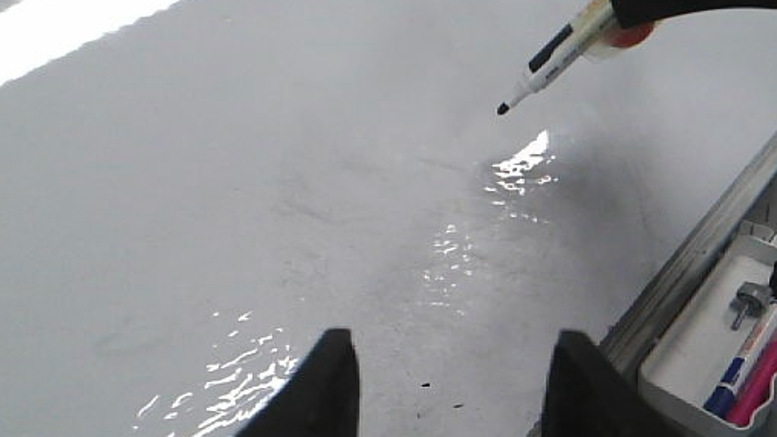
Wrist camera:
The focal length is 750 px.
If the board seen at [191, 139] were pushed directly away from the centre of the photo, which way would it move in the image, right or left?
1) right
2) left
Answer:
2) left
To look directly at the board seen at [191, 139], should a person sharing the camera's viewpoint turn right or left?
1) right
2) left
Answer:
2) left
